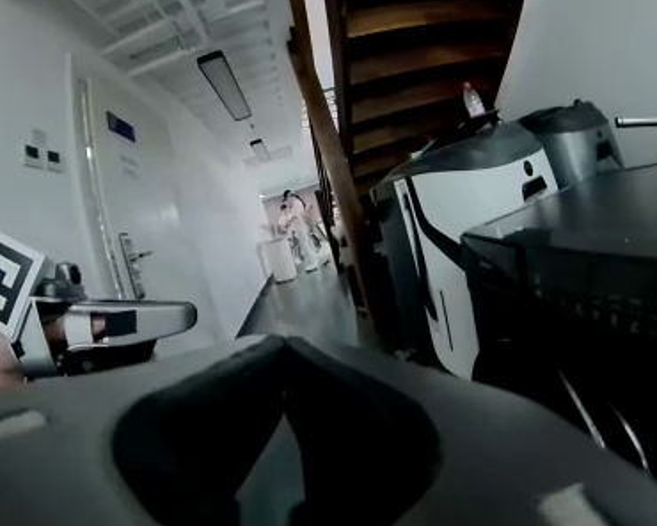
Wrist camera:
Q1. Under 0.6 m from the camera, pixel x=501, y=45? (Y/N)
A1. N

Q2. How much further away from here is pixel x=315, y=246 than pixel x=247, y=25?
A2. 2.43 m

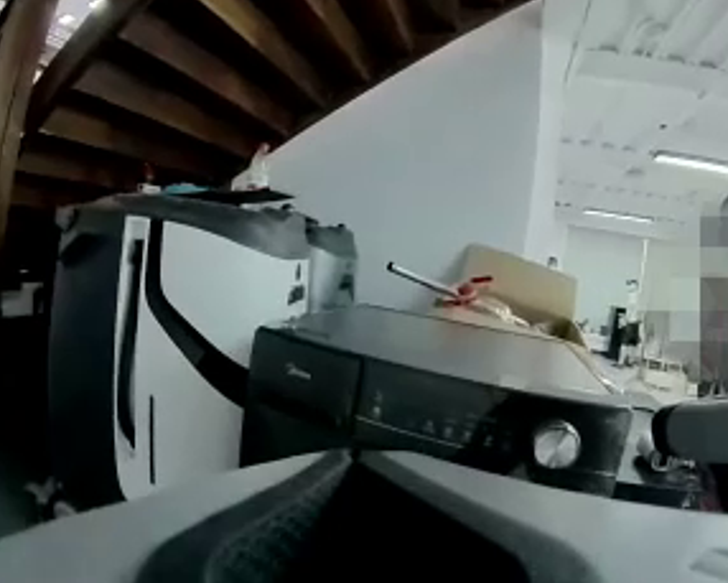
Q3. Under 0.2 m from the camera, the silver knob at x=561, y=444? (Y/N)
A3. N

